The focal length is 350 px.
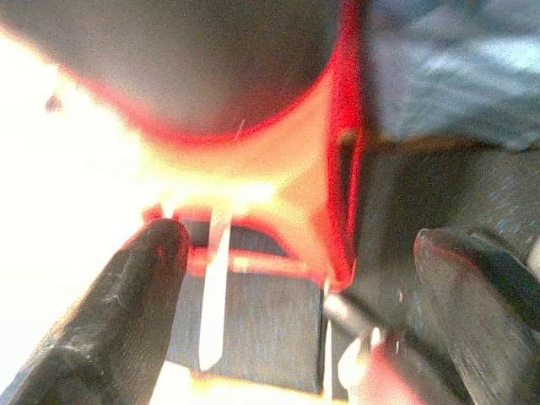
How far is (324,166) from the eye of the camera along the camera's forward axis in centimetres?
29.6

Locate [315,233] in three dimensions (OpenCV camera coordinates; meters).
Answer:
(0.046, 0.034, 0.359)

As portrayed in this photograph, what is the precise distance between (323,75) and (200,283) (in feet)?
1.89

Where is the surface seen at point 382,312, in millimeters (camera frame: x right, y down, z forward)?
(216, 218, 668)

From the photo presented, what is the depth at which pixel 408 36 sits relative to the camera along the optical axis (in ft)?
1.39

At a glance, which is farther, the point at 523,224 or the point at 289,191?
the point at 523,224

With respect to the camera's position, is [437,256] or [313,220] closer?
[437,256]

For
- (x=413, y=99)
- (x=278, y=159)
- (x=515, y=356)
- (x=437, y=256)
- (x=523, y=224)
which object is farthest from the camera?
(x=523, y=224)

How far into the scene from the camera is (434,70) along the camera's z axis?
1.517ft

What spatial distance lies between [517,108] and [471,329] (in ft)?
1.89

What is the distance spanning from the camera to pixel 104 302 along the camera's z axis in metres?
0.06

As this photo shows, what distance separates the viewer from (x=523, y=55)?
1.362ft

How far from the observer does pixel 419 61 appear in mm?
456

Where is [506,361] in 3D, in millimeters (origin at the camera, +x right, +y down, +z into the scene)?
(43, 30, 63)

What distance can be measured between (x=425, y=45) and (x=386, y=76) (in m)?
0.08

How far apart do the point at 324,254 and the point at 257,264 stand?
11.94 inches

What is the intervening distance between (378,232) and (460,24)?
1.328ft

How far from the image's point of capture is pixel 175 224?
0.10m

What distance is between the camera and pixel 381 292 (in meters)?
0.67

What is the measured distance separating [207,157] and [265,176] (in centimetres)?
5.6

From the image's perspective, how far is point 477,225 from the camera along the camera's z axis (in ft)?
2.19

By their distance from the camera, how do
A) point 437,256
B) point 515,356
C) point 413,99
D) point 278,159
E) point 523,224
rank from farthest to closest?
point 523,224
point 413,99
point 278,159
point 437,256
point 515,356
